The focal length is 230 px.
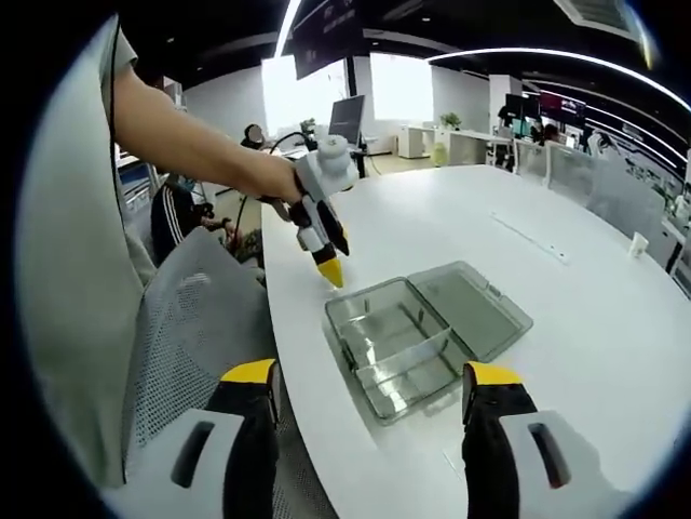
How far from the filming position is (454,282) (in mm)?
329

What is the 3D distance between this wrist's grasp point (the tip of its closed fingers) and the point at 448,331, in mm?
132

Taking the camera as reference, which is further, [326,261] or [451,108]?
[451,108]

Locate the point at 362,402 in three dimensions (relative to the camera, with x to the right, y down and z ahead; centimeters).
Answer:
(-0.1, 15.3, 21.7)

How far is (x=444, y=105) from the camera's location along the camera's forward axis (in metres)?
3.993

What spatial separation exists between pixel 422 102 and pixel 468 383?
17.424ft

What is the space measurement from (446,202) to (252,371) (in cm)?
66.3

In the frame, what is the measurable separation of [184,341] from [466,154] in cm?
432.2

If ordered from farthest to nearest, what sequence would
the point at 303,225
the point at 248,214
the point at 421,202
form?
the point at 248,214
the point at 421,202
the point at 303,225

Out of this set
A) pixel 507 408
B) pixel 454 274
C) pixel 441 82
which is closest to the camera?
pixel 507 408

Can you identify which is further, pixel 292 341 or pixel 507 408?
pixel 292 341

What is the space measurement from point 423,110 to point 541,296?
507.8 cm

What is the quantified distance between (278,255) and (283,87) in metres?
4.023

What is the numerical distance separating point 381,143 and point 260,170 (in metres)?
4.667

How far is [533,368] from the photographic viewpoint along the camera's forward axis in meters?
0.211

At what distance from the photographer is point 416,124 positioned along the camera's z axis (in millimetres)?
4147

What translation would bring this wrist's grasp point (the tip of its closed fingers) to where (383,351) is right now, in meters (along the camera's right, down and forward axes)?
(0.015, 0.055, 0.142)

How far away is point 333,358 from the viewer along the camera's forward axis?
0.267 meters

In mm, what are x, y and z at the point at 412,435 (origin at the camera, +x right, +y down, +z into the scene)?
(51, 175, 180)

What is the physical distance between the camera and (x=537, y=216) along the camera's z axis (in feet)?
1.802

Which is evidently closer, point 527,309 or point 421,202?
point 527,309

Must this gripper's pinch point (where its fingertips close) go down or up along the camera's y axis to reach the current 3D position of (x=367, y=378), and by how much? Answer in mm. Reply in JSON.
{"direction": "down", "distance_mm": 65}

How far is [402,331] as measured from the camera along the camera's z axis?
0.293 meters

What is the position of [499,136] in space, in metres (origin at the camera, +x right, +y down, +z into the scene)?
(2.509, -2.334, 3.171)

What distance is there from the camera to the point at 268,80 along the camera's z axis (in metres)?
2.696

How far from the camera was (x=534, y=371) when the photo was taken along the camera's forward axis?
8.16 inches

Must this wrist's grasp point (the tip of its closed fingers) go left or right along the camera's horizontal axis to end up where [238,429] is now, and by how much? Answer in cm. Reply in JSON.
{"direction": "left", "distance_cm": 5.1}
